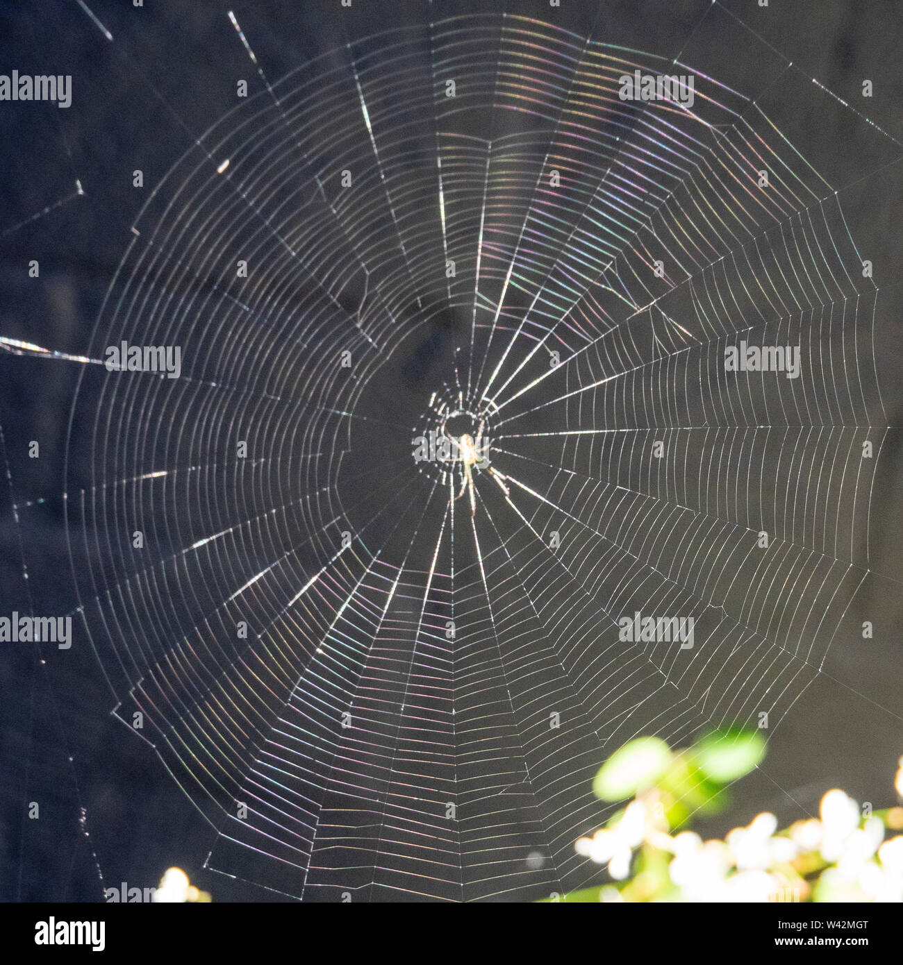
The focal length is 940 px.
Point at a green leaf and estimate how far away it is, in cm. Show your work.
Pixel: (632, 768)
Edges: (595, 794), (667, 744)
Apparent size = sqrt((667 - 595)^2 + (794 - 744)^2) = 88 px
Actual size ≈ 2.4 cm
Depth = focal length * actual size / apparent size = 940 * 2.4 / 88 = 25.6 cm
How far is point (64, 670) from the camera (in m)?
0.24
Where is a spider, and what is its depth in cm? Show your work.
Pixel: (471, 460)
Edges: (475, 514), (480, 422)
Apparent size = sqrt((480 - 475)^2 + (514 - 422)^2) = 92 px
Actual size ≈ 2.5 cm
Depth = focal length * actual size / apparent size = 940 * 2.5 / 92 = 25.5 cm
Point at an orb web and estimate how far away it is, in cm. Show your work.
Pixel: (581, 502)
Edges: (250, 873), (669, 63)
Apparent size = sqrt((669 - 250)^2 + (873 - 63)^2) = 912 px
Actual size ≈ 23.7 cm
Depth = focal length * actual size / apparent size = 940 * 23.7 / 912 = 24.4 cm
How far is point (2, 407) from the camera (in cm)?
23.1
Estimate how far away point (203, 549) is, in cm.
24.0
